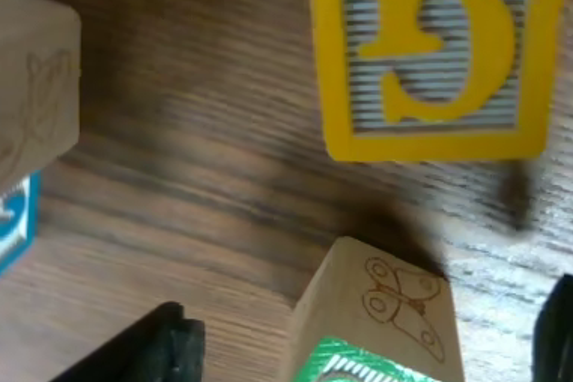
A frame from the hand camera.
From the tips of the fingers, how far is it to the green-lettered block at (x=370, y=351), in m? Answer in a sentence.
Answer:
The distance separating the green-lettered block at (x=370, y=351) from the fingertips is 0.008m.
